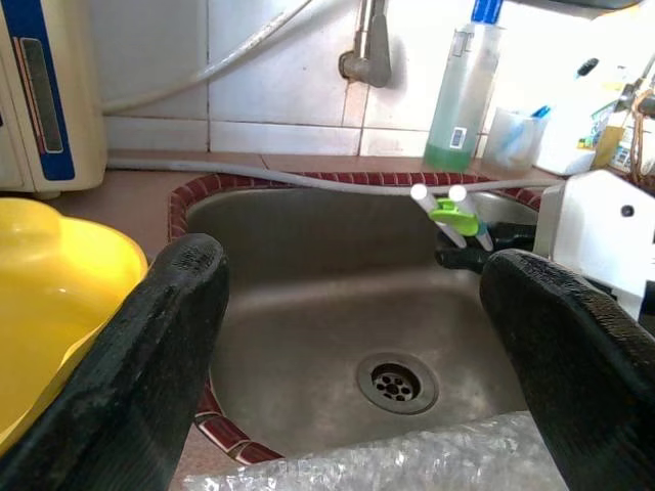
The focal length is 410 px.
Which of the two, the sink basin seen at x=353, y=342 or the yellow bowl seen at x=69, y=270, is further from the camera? the sink basin
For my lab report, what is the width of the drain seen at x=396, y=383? 8.4cm
